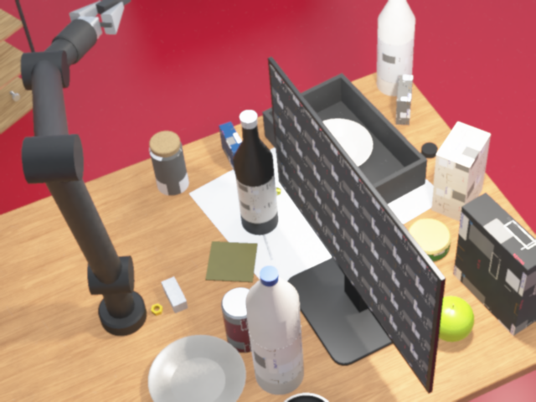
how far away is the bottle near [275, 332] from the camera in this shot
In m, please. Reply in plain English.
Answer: The bottle near [275, 332] lies at roughly 1.71 metres from the camera.
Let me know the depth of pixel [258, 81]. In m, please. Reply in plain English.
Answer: Looking through the camera, pixel [258, 81] is about 3.36 metres away.
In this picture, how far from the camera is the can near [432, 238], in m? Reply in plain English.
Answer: The z-distance from the camera to the can near [432, 238] is 2.02 metres.
